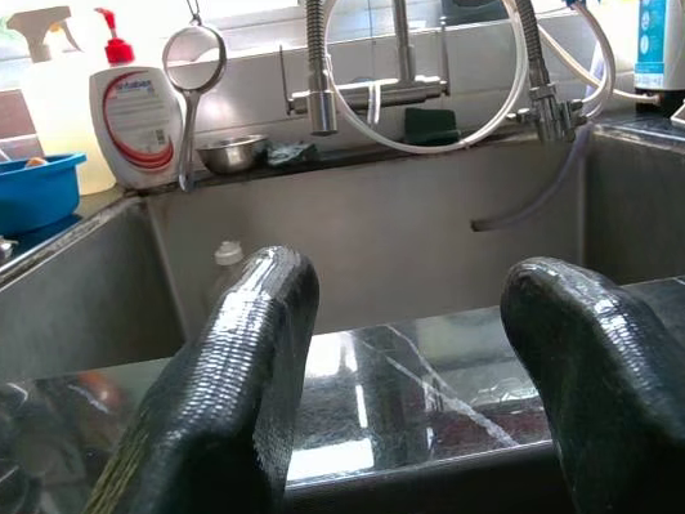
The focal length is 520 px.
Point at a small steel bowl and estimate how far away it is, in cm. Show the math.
Location: (231, 156)
Edges: (204, 162), (265, 147)
Span in pixels = √((265 - 204)² + (162 - 147)²) = 63 px
Actual span ≈ 7.1 cm
Depth = focal length × actual span / span in pixels = 520 × 7.1 / 63 = 58.6 cm
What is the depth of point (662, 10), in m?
0.534
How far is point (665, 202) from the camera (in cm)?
46.9
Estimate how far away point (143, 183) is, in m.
0.571
